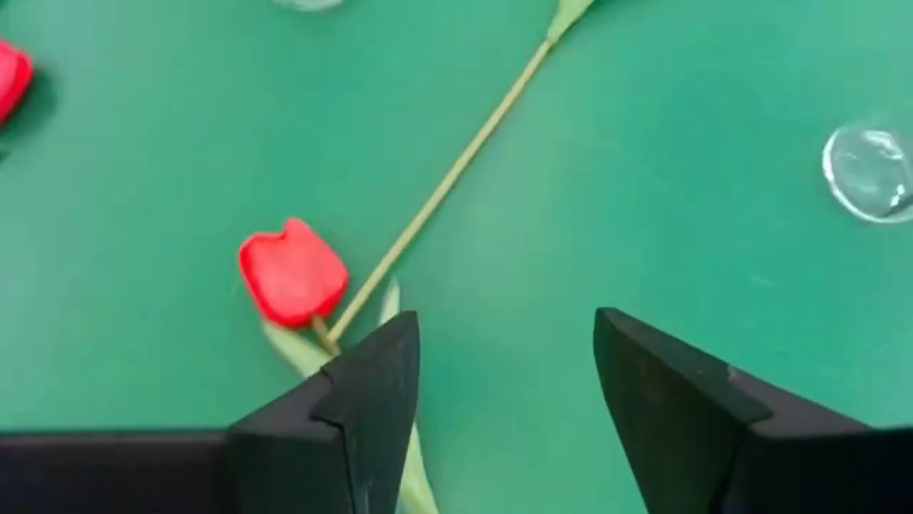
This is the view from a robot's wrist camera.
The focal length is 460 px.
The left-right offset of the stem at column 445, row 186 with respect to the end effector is 15 mm to the left.
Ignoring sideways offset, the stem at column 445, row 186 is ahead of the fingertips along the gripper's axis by 134 mm.
